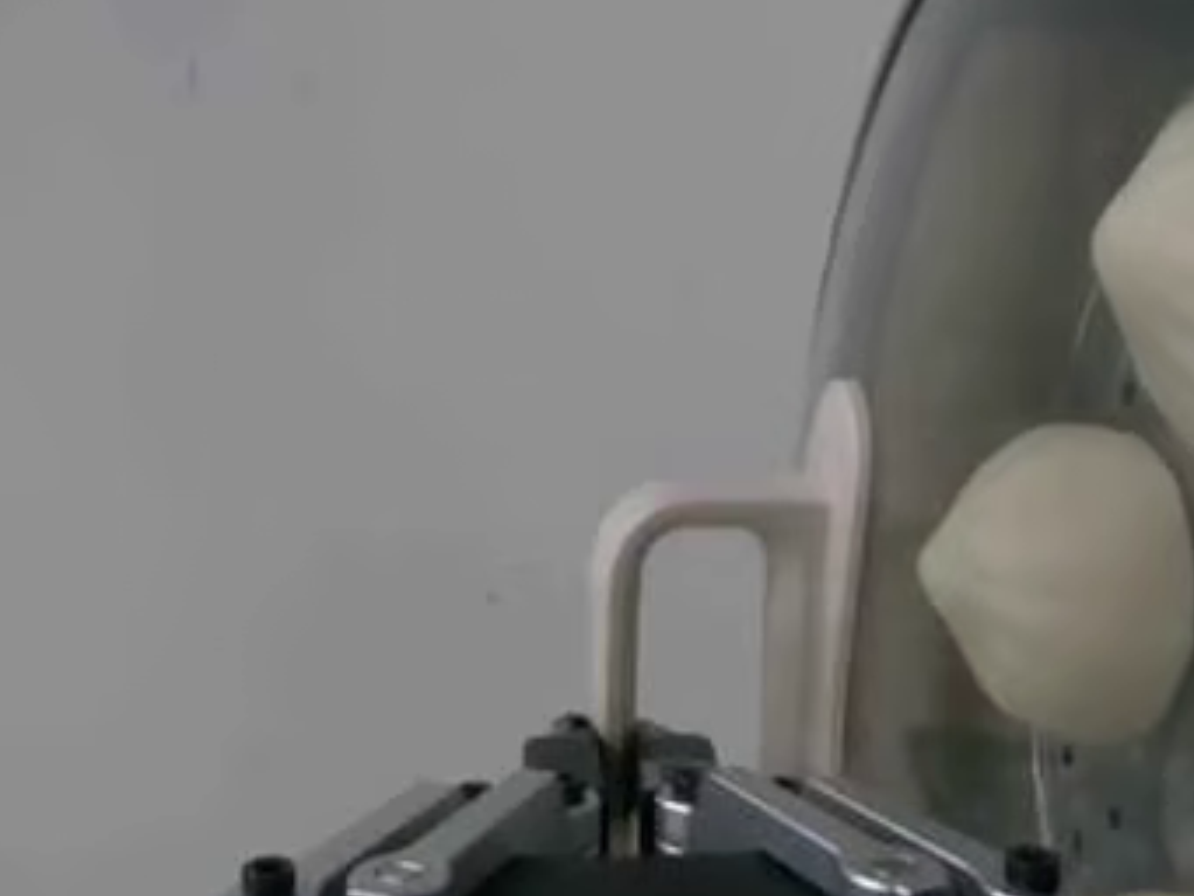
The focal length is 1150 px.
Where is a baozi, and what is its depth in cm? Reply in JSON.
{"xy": [1059, 558], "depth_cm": 26.7}
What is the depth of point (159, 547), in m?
0.507
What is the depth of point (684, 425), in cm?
49.5
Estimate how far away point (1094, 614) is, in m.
0.266
